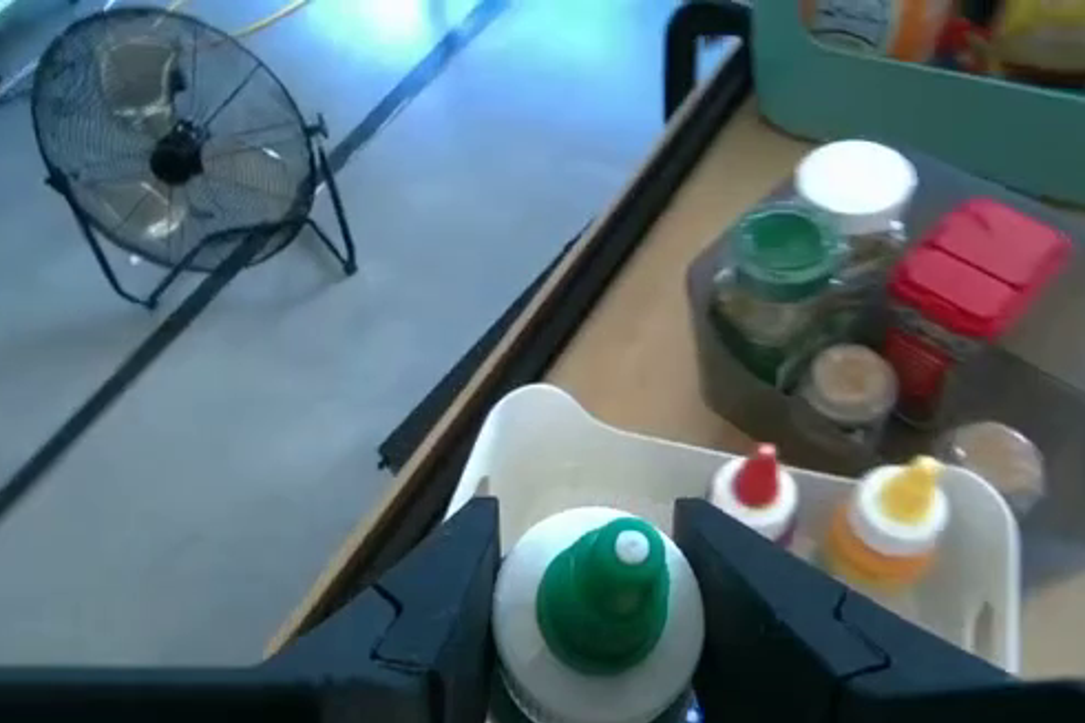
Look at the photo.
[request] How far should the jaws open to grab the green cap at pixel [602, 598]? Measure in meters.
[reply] Around 0.015 meters, I'd say.
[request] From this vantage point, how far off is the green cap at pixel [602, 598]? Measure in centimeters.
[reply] Looks like 7.6 centimeters.
